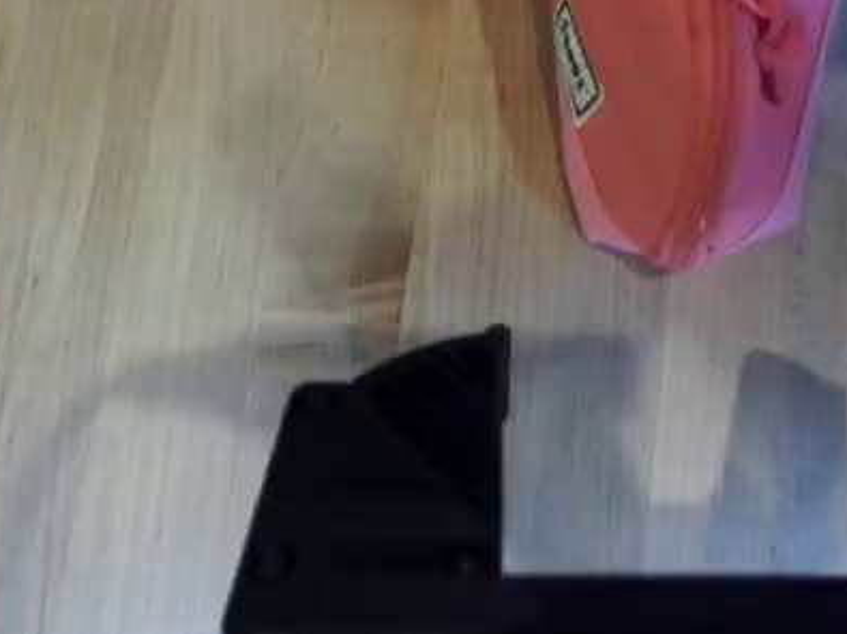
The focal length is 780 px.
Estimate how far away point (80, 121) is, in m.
0.260
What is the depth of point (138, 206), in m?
0.259
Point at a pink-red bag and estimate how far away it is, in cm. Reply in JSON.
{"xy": [693, 9], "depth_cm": 19.7}
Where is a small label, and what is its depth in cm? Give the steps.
Position in the image: (584, 86)
Edges: (558, 3), (590, 114)
Span in the image = sqrt((590 - 558)^2 + (114 - 3)^2) = 116 px
True span ≈ 3.9 cm
Distance from the camera = focal length * true span / span in the image = 780 * 3.9 / 116 = 26.2 cm
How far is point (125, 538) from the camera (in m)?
0.244
